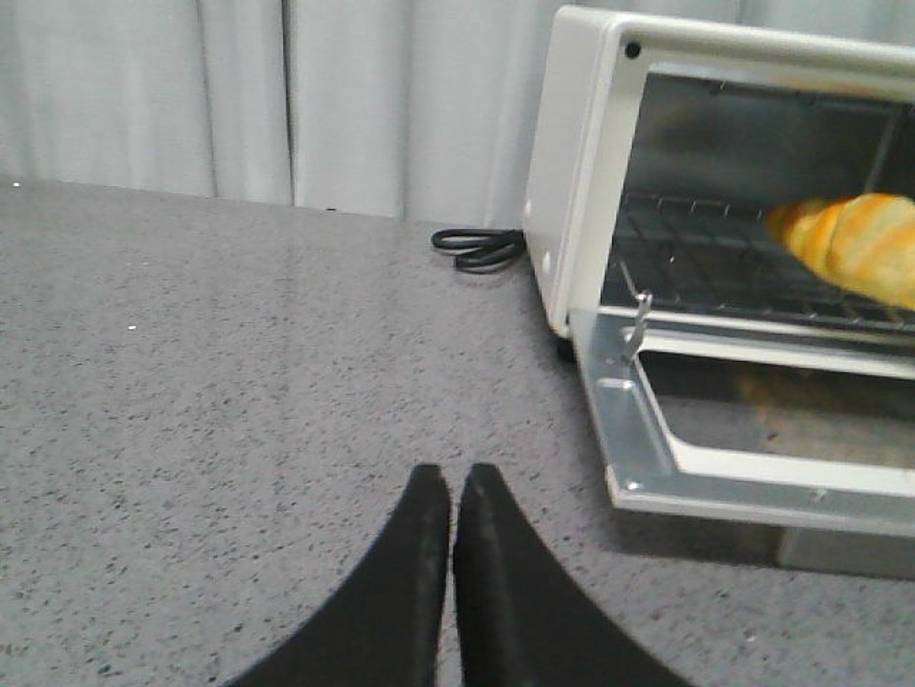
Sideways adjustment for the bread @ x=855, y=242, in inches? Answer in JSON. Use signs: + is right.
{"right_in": 8.6}
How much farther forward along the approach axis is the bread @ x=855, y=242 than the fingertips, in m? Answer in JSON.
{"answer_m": 0.271}
